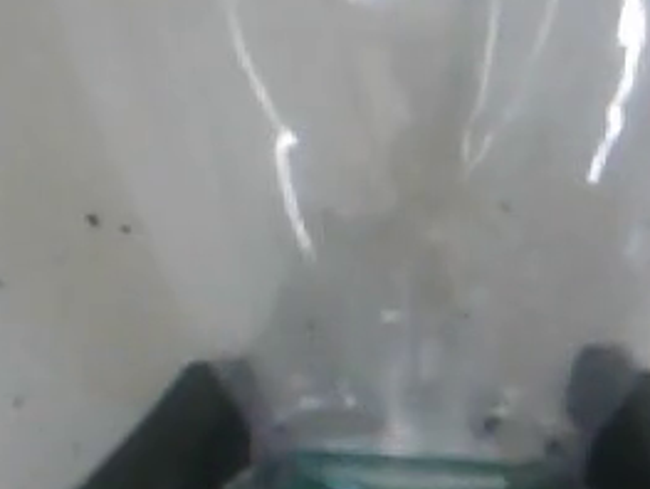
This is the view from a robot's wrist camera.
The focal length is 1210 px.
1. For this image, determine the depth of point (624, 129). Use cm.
About 13.4cm.
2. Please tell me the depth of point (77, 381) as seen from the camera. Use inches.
About 5.2in.
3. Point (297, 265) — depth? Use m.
About 0.134m.
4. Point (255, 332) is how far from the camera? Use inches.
About 5.3in.
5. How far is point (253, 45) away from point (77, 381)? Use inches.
About 1.6in.
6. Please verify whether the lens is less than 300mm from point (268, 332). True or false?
True.
